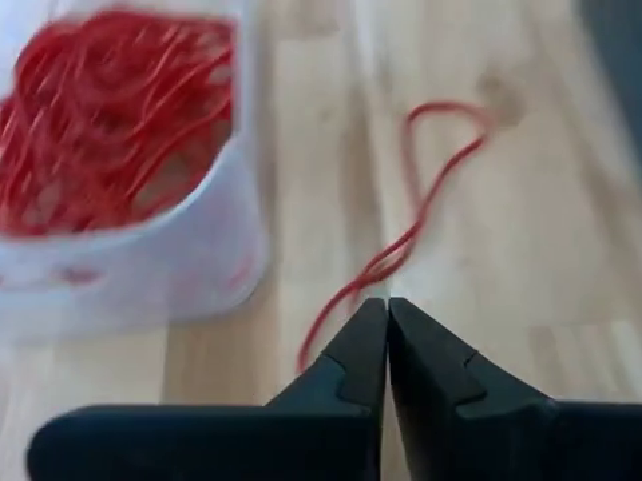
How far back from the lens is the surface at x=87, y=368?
Looks like 6.6 in.
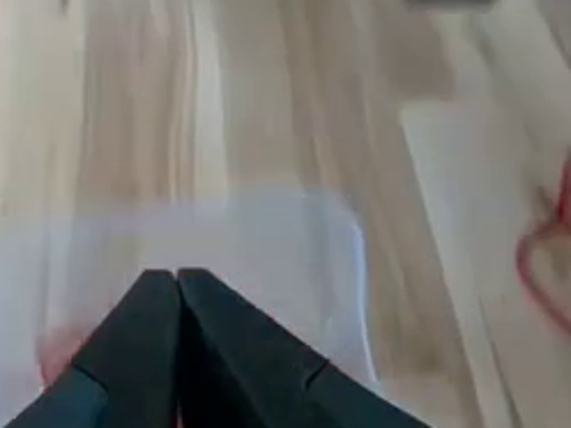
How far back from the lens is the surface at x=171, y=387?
Looks like 2.8 in.
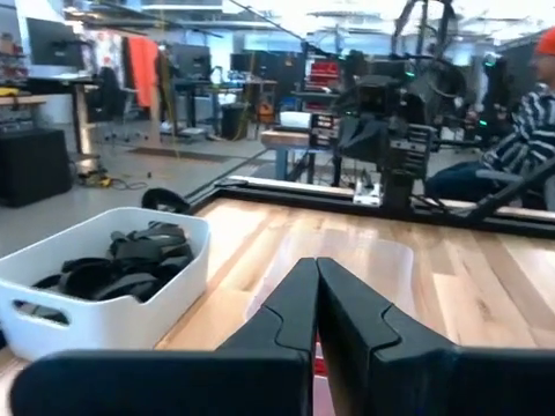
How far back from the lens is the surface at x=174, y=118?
Looks like 193.0 in.
